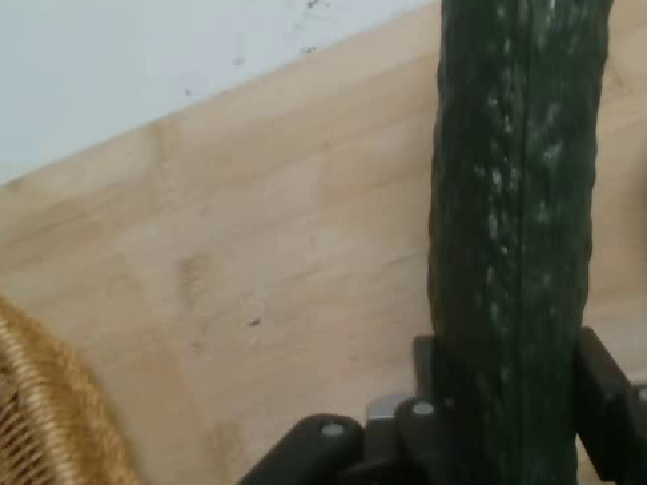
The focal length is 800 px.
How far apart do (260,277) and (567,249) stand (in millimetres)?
174

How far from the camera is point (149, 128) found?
354 millimetres

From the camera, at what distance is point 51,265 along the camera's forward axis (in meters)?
0.357

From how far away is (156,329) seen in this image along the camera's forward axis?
13.03 inches

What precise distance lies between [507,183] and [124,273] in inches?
8.71

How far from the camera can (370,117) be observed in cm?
31.2

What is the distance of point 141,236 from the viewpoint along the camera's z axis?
34.3 centimetres

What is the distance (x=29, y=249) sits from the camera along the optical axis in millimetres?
363

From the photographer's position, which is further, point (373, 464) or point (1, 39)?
point (1, 39)

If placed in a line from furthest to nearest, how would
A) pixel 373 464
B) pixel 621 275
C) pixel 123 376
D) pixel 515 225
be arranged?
1. pixel 123 376
2. pixel 621 275
3. pixel 515 225
4. pixel 373 464

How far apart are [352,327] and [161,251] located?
9.1 cm

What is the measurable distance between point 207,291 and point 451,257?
176 mm

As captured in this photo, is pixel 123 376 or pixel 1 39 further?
pixel 1 39

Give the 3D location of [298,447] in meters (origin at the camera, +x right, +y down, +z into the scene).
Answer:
(-0.004, 0.032, 0.128)

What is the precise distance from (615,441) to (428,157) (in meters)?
0.174

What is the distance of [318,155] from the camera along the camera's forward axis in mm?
317

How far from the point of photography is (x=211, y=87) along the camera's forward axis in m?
0.350

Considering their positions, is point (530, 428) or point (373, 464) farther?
point (530, 428)

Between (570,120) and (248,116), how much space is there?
194 millimetres

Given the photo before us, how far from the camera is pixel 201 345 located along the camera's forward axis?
32.2cm

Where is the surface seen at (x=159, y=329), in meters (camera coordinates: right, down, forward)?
(-0.067, 0.035, 0.331)

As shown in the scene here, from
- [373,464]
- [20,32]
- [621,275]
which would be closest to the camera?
[373,464]

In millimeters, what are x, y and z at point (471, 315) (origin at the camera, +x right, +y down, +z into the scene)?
(30, 15, 162)
